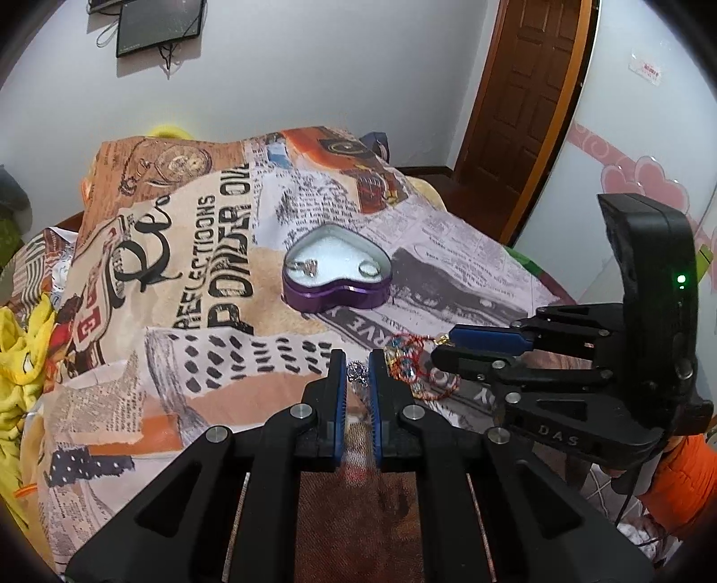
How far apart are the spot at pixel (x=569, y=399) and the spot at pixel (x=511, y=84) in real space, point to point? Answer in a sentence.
The actual distance between the spot at pixel (x=569, y=399) and the spot at pixel (x=511, y=84) is close to 215 centimetres.
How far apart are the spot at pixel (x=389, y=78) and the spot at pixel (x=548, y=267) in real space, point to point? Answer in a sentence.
The actual distance between the spot at pixel (x=389, y=78) and the spot at pixel (x=548, y=267) is close to 139 centimetres.
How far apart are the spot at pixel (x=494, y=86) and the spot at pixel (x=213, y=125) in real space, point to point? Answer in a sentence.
The actual distance between the spot at pixel (x=494, y=86) and the spot at pixel (x=213, y=125) is close to 188 centimetres.
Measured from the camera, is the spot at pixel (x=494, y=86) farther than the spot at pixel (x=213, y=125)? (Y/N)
Y
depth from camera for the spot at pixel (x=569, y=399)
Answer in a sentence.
The distance between the lens and the spot at pixel (x=569, y=399) is 9 centimetres.
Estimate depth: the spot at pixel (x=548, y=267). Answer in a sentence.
The distance from the camera to the spot at pixel (x=548, y=267) comes out to 107 centimetres.
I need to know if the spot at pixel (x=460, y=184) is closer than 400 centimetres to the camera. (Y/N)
Y
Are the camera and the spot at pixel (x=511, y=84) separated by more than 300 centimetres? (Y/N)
N
